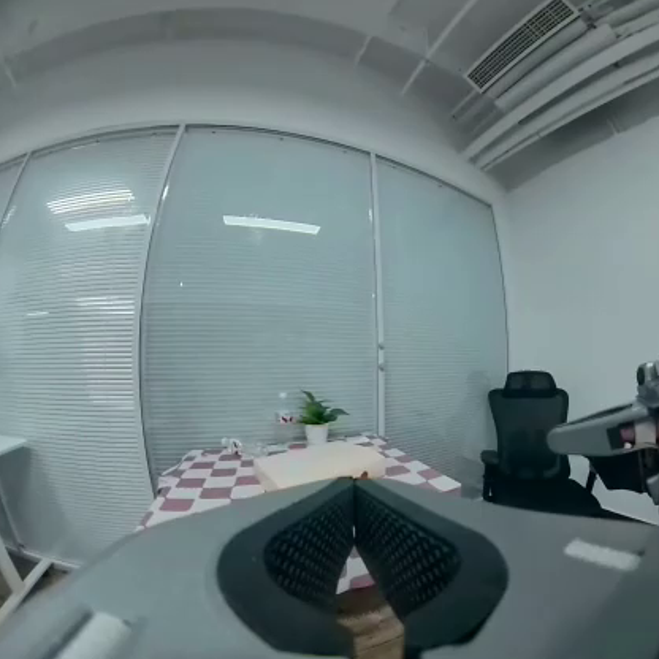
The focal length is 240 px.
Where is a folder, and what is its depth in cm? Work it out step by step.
Location: (316, 464)
Edges: (255, 472), (383, 456)
Size in pixels = sqrt((383 - 255)^2 + (472 - 456)^2) = 129 px
True size ≈ 36.8 cm
Distance = focal length * true size / size in pixels = 240 * 36.8 / 129 = 68.5 cm
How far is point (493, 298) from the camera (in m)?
1.54
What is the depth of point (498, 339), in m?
1.55
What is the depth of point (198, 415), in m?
0.89
